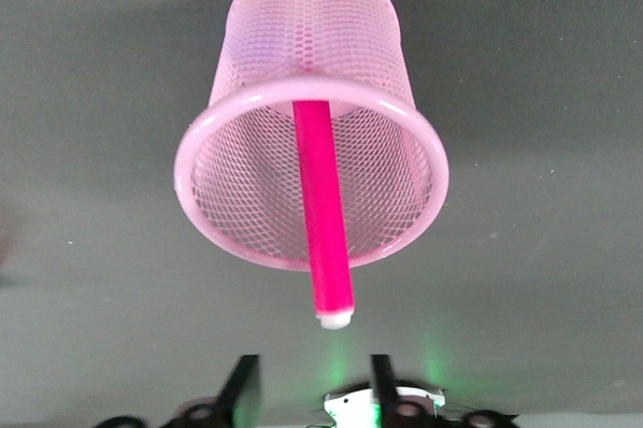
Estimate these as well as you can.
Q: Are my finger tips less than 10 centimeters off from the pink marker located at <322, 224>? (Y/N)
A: Y
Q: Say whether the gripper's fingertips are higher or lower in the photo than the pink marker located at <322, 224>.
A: lower
